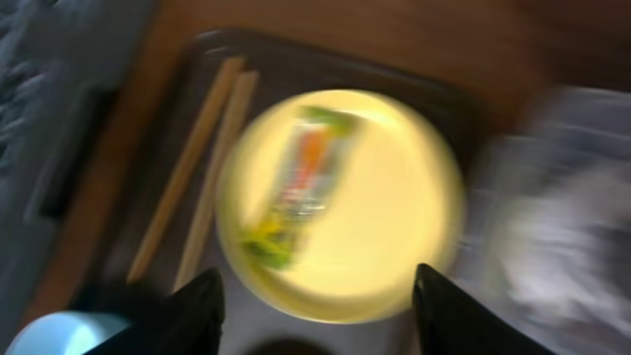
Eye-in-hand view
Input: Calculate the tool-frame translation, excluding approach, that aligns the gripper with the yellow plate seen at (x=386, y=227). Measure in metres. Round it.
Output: right: 0.06 m, down: 0.07 m
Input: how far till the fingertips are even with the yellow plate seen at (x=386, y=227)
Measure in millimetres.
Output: 146 mm
